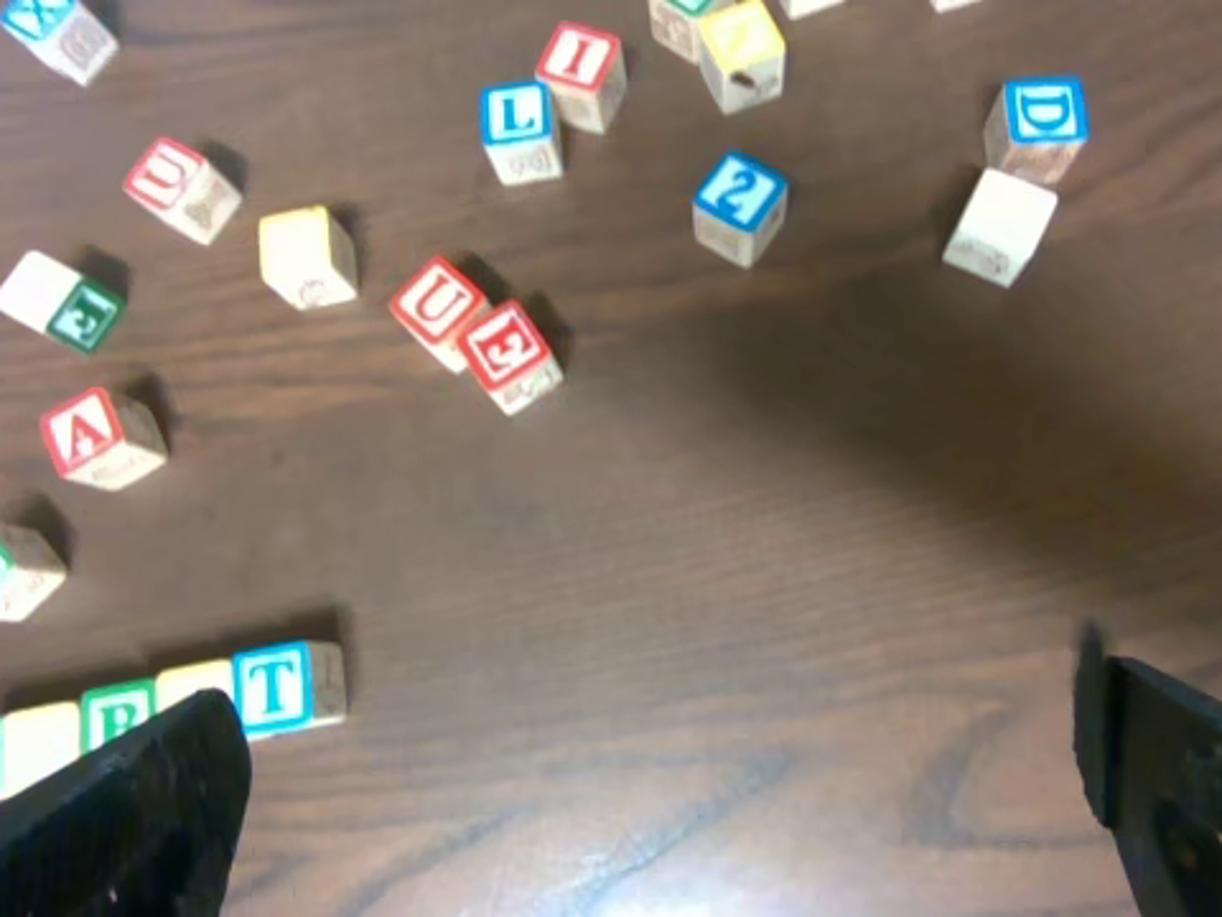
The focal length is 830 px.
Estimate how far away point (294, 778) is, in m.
0.33
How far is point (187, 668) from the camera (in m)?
0.31
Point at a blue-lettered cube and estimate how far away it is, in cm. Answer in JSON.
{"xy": [1039, 128], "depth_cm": 33.4}
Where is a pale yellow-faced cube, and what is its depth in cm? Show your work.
Location: (309, 255)
Opposite edges: (299, 209), (316, 307)
Size in the image = sqrt((316 - 299)^2 + (307 - 209)^2) = 99 px
Physical size ≈ 4.2 cm
Depth = focal length * physical size / size in the image = 830 * 4.2 / 99 = 35.2 cm
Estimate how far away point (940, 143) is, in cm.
37.0
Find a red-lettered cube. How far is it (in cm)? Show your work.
Location: (507, 347)
Opposite edges: (484, 320), (536, 398)
Size in the image = sqrt((536 - 484)^2 + (398 - 320)^2) = 94 px
Physical size ≈ 3.9 cm
Depth = focal length * physical size / size in the image = 830 * 3.9 / 94 = 34.4 cm
